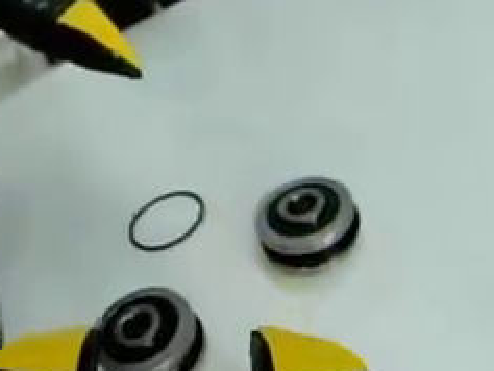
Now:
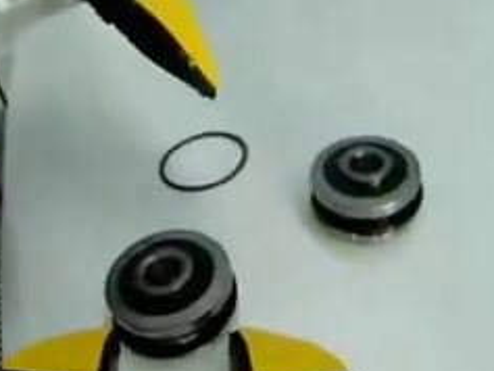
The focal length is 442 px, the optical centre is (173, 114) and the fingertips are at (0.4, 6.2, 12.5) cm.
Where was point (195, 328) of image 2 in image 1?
[169, 369]
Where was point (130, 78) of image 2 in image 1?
[98, 146]
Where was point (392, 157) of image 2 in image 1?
[325, 194]
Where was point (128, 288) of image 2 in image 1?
[109, 342]
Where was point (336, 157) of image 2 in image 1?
[275, 204]
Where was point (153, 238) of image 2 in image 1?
[127, 298]
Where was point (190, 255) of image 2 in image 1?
[158, 309]
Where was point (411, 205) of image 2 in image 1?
[349, 232]
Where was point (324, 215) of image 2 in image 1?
[273, 256]
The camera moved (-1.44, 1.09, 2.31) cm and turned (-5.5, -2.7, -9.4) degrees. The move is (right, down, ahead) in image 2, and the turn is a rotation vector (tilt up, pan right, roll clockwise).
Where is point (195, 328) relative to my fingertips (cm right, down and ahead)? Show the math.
Same point in image 1: (169, 369)
Lens distortion: too large to triangulate
Depth by eye: about 11.8 cm
Right of the camera: about 0.6 cm
Down from the camera: about 6.2 cm
Offset = (right, down, depth) - fingertips = (0.6, 6.2, 11.8) - (0.4, 6.2, 12.5) = (0.2, 0.0, -0.7) cm
If I closed now, would that point be between the fingertips? yes
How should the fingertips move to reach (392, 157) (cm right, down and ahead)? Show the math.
Same point in image 1: (325, 194)
Lens distortion: too large to triangulate
Depth by eye: about 14.8 cm
Right of the camera: about 8.1 cm
Down from the camera: about 1.6 cm
Offset = (right, down, depth) - fingertips = (8.1, 1.6, 14.8) - (0.4, 6.2, 12.5) = (7.7, -4.6, 2.3) cm
If I closed now, would that point be between the fingertips? no
